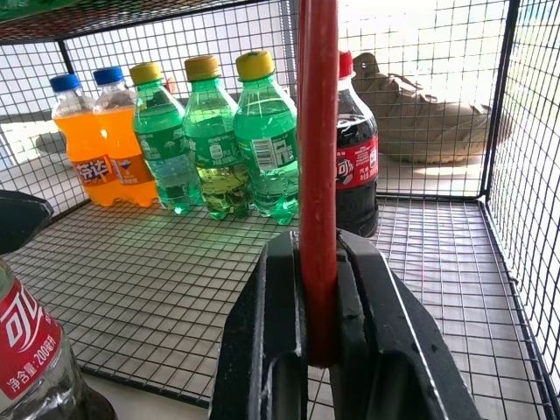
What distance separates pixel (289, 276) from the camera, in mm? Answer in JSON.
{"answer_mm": 71}

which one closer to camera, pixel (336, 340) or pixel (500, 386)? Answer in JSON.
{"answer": "pixel (336, 340)"}

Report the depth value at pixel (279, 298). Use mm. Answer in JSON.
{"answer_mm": 66}

